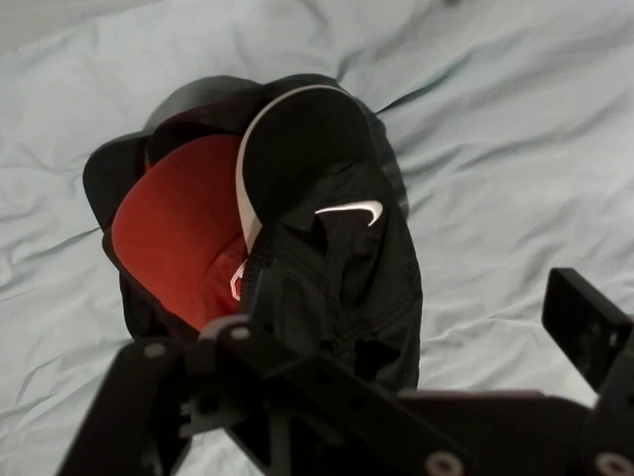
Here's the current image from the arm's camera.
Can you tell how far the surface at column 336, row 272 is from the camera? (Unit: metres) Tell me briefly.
Along the camera's viewing axis, the surface at column 336, row 272 is 0.350 meters out.

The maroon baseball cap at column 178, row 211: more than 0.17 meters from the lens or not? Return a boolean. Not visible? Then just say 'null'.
True.

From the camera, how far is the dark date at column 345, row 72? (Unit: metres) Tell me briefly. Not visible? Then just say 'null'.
null

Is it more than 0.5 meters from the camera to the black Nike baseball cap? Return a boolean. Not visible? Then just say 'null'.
False.

